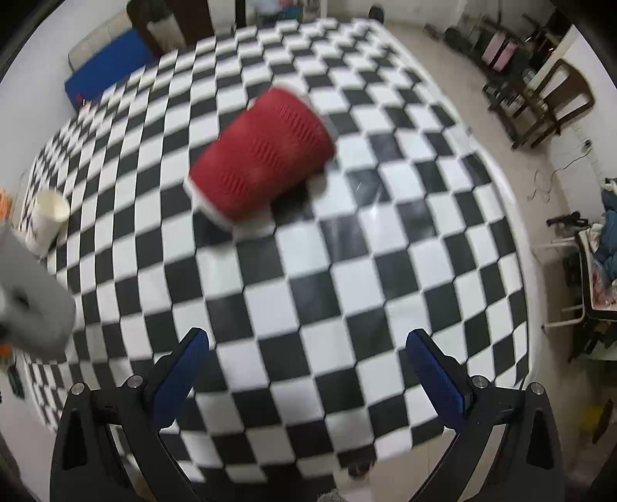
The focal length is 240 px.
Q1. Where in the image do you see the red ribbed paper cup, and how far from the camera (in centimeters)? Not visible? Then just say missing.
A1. (x=262, y=161), 15.7 cm

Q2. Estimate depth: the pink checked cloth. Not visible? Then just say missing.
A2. missing

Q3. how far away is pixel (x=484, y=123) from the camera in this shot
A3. 24.6 cm

